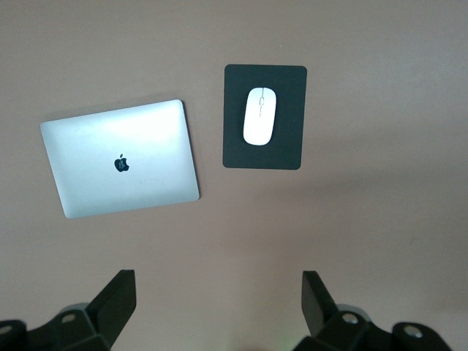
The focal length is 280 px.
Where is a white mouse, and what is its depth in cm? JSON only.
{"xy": [260, 107], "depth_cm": 55.5}
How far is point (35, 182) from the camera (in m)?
0.618
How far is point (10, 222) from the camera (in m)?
0.637
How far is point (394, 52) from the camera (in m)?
0.553
